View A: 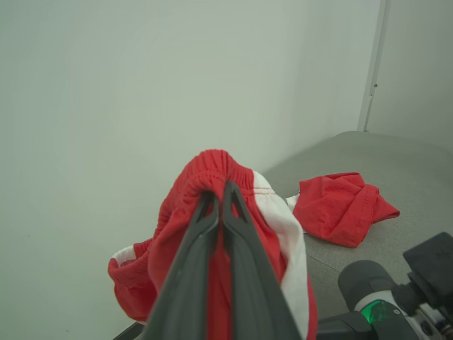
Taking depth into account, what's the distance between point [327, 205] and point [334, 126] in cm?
around 101.3 centimetres
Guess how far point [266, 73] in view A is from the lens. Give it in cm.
around 74.1 centimetres
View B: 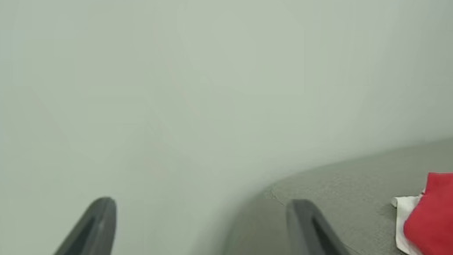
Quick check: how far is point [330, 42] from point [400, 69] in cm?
around 23.6 centimetres
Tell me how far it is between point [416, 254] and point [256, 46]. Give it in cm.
around 34.8 centimetres
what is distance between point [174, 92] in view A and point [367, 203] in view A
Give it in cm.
around 47.3 centimetres
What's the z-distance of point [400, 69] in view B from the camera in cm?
around 88.3 centimetres
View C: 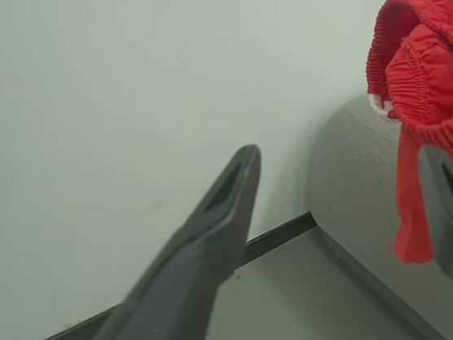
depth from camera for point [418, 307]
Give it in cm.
around 53.3 centimetres
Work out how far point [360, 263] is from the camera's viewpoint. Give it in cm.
around 63.0 centimetres
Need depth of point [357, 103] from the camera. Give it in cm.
around 61.7 centimetres
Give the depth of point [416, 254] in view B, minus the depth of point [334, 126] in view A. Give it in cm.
-84.5 centimetres
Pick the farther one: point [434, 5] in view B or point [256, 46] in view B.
point [434, 5] in view B
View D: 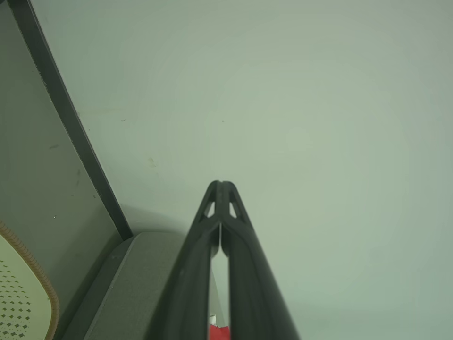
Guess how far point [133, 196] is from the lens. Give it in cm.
around 72.8 centimetres
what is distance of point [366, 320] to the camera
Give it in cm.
around 99.6 centimetres
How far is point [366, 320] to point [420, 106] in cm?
around 97.8 centimetres
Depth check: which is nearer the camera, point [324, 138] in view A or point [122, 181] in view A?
point [122, 181] in view A
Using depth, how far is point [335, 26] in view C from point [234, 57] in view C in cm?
around 18.4 centimetres
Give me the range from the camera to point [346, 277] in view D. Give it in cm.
around 84.1 centimetres
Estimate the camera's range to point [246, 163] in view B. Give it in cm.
around 71.6 centimetres
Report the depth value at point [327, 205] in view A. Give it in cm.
around 49.0 centimetres
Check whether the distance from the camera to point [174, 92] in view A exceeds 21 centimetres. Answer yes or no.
yes
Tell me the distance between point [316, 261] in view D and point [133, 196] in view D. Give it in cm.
around 67.2 centimetres
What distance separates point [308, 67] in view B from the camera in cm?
around 71.7 centimetres
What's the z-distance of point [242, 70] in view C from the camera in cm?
around 58.8 centimetres
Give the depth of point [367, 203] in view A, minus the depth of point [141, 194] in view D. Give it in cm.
-25.7 centimetres
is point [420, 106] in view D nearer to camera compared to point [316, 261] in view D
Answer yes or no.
yes
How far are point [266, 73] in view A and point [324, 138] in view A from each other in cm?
around 70.8 centimetres
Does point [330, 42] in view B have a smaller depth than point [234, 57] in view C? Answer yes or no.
no
